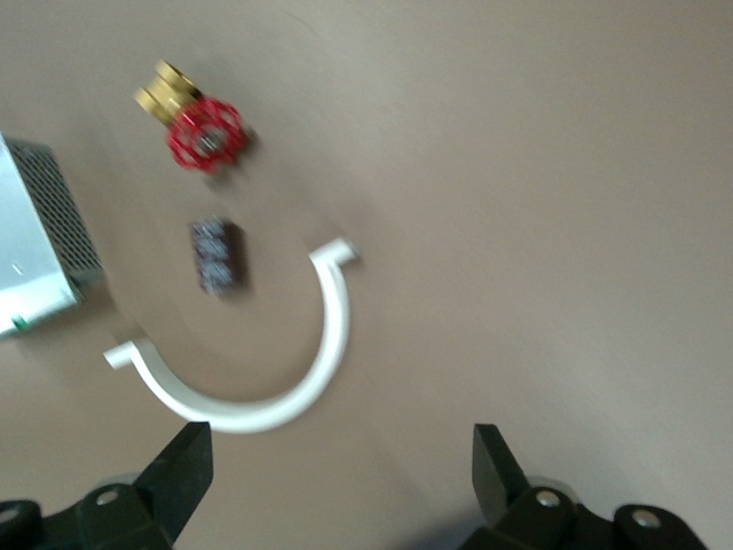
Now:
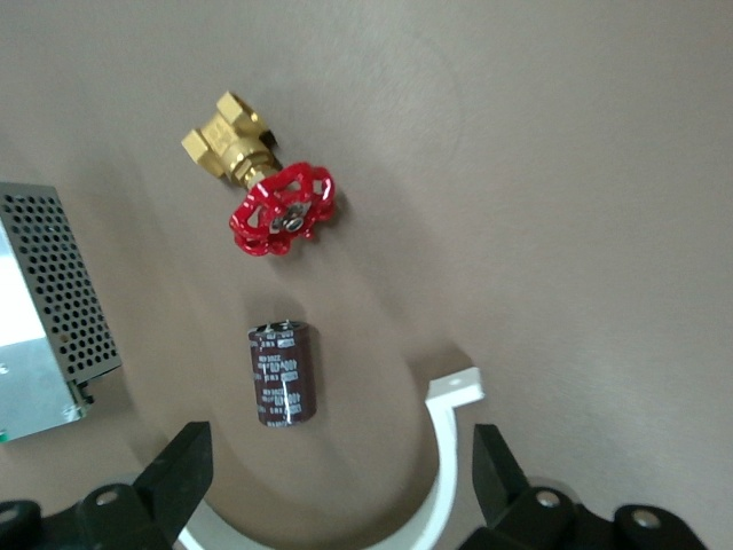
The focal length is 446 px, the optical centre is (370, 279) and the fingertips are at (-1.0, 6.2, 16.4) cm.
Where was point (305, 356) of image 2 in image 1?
[233, 244]
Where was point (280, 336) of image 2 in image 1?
[212, 227]
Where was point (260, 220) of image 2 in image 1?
[188, 140]
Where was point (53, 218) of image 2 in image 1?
[49, 166]
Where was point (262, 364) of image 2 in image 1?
[200, 247]
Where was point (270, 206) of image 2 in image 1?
[193, 130]
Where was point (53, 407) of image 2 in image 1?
[57, 296]
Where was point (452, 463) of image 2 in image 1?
[337, 307]
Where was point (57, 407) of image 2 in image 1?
[61, 296]
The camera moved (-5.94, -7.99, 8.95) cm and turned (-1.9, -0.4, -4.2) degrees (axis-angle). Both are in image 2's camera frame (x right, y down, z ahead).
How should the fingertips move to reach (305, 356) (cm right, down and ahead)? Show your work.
Same point in image 1: (233, 244)
Lens distortion: small
With the camera's turn undone = (233, 244) rotated by (1.9, 0.4, 4.2) degrees = (239, 219)
Parallax in y = 219 - 356 = -137 px
Pixels from centre = 219 - 279 = -60 px
Depth = (focal length * move down - pixels from centre * move ahead) / parallax = (446 * (-7.99) - (-60) * 8.95) / (-137) = (-3563.54 - (-537)) / (-137) = -3026.54 / (-137) = 22.1 cm
Right of the camera = (x - centre x) * depth / focal length = (305 - 370) * 22.1 / 446 = -3.2 cm
Down from the camera = (y - centre y) * depth / focal length = (356 - 279) * 22.1 / 446 = 3.8 cm
From the fingertips = (right, down, depth) - fingertips = (-3.2, 3.8, 22.1) - (-1.0, 6.2, 16.4) = (-2.2, -2.4, 5.7) cm
Would closing now pinch that exact spot? no
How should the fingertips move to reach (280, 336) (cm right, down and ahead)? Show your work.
Same point in image 1: (212, 227)
Lens distortion: small
With the camera's turn undone = (212, 227) rotated by (1.9, 0.4, 4.2) degrees = (220, 201)
Parallax in y = 201 - 336 = -135 px
Pixels from centre = 201 - 279 = -78 px
Depth = (focal length * move down - pixels from centre * move ahead) / parallax = (446 * (-7.99) - (-78) * 8.95) / (-135) = (-3563.54 - (-698.1)) / (-135) = -2865.44 / (-135) = 21.2 cm
Right of the camera = (x - centre x) * depth / focal length = (280 - 370) * 21.2 / 446 = -4.3 cm
Down from the camera = (y - centre y) * depth / focal length = (336 - 279) * 21.2 / 446 = 2.7 cm
From the fingertips = (right, down, depth) - fingertips = (-4.3, 2.7, 21.2) - (-1.0, 6.2, 16.4) = (-3.3, -3.5, 4.8) cm
Would closing now pinch that exact spot? no
